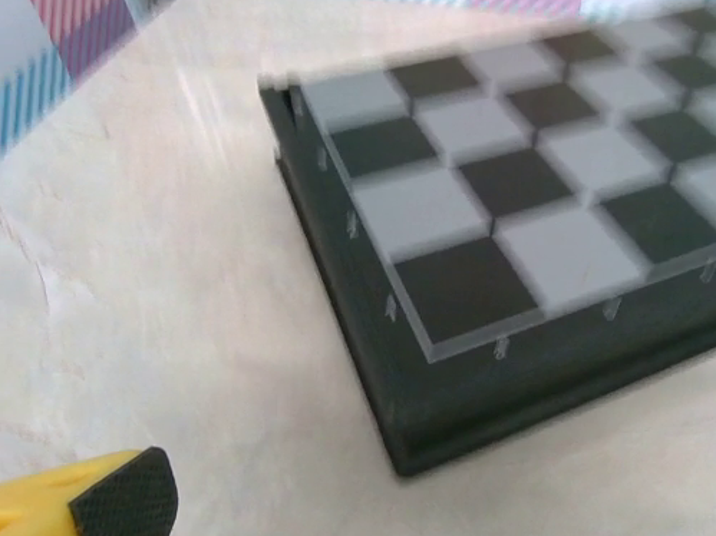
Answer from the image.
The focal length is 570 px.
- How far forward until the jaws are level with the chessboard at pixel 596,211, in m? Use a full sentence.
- Only counting the approach direction, the chessboard at pixel 596,211 is forward of the fingertip plane by 0.129 metres.
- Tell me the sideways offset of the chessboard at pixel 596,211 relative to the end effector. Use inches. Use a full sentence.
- The horizontal offset in the image from the tool tip to the chessboard at pixel 596,211 is 2.2 inches to the right.
